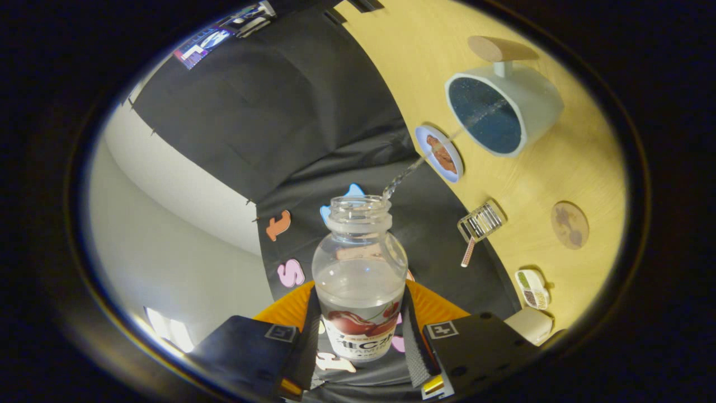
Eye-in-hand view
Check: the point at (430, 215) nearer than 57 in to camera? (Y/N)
Y

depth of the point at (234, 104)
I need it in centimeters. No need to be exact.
70 cm

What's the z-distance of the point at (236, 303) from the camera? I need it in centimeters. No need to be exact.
157 cm

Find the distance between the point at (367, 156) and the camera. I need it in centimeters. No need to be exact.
115 cm

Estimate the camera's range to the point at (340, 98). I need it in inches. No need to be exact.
34 in

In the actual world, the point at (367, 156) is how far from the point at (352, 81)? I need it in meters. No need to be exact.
0.57 m

